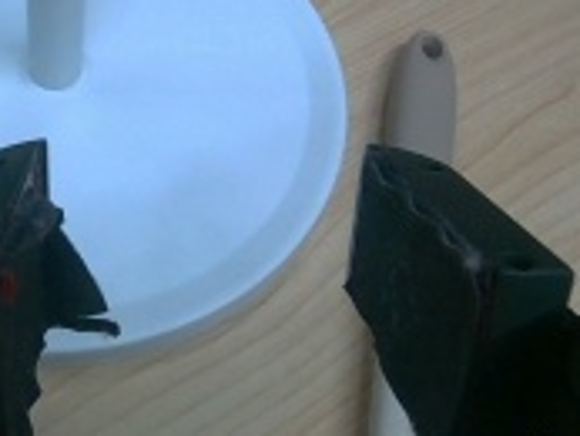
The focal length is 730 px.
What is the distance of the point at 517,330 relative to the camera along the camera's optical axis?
8.1cm

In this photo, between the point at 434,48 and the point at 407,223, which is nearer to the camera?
the point at 407,223

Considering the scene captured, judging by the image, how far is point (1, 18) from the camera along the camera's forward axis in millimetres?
252

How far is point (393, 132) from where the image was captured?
271mm

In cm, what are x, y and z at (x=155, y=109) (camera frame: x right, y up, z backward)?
(-4.7, 3.8, -25.1)

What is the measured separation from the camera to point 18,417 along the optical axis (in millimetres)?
80

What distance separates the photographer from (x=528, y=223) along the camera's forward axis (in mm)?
280

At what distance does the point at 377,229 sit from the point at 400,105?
0.180 meters

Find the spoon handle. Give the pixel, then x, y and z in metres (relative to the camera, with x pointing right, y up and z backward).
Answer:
[417, 112], at (0.044, 0.038, -0.273)

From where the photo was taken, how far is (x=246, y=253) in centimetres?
23.3

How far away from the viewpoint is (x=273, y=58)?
274 millimetres

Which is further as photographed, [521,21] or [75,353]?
[521,21]

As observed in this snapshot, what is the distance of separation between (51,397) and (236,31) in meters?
0.150

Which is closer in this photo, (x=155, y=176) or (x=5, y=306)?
(x=5, y=306)

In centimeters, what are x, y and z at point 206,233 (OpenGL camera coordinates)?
(-2.7, -0.5, -23.3)

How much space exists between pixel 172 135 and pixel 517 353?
182 millimetres

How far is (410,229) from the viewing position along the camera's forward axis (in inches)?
3.65

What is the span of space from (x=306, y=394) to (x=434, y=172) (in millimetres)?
140
